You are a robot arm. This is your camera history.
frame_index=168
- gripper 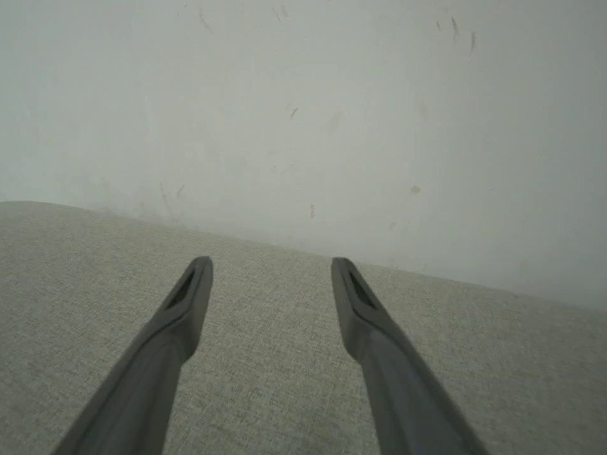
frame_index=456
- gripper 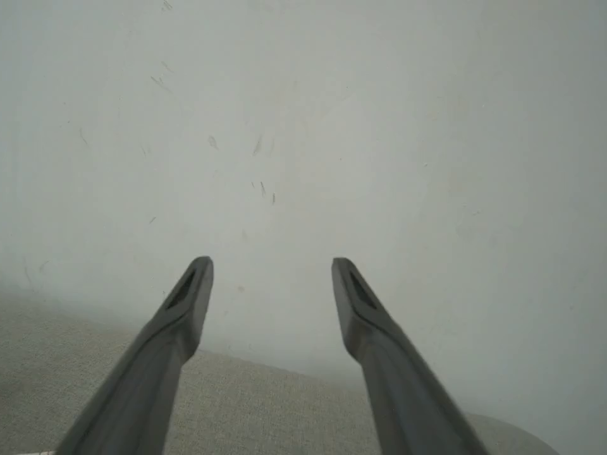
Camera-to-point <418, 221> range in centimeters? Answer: 43.4 centimetres
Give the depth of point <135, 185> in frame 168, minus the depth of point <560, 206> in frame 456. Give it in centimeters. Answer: 11.1 centimetres
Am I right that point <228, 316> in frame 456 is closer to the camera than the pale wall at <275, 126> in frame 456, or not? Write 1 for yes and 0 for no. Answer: 0
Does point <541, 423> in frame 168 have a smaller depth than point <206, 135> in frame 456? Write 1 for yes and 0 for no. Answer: 1
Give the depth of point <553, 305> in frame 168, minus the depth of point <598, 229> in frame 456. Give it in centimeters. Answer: -16.6 centimetres
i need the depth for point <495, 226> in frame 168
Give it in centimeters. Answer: 36.5 centimetres
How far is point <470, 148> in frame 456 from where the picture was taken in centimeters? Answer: 40.6 centimetres
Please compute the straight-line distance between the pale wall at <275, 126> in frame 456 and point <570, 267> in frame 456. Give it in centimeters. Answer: 43.5 centimetres
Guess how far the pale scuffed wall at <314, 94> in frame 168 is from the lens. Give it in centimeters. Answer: 36.4 centimetres
